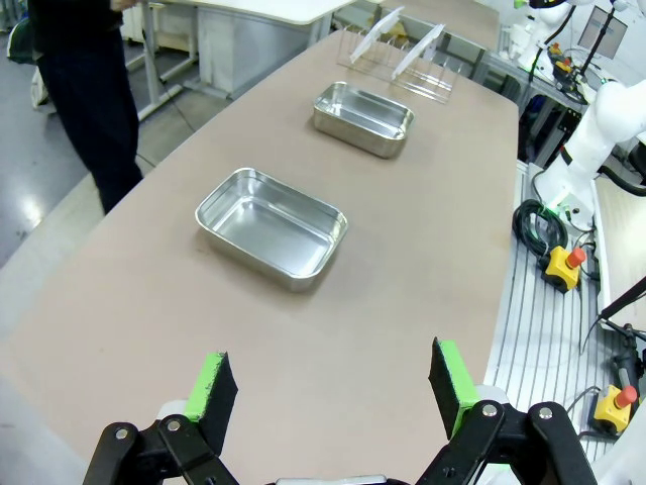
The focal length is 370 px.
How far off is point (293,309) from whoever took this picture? 469 mm
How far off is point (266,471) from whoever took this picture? 348 mm
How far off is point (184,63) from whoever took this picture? 2281 mm
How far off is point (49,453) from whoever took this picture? 336 mm
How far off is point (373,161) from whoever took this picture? 664 mm
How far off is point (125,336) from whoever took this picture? 405 mm
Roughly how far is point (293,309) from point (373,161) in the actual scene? 338 mm
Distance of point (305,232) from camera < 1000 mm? yes
